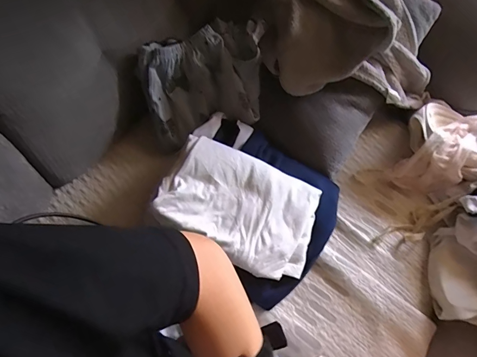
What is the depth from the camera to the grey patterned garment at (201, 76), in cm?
62.3
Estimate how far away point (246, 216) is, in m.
0.51
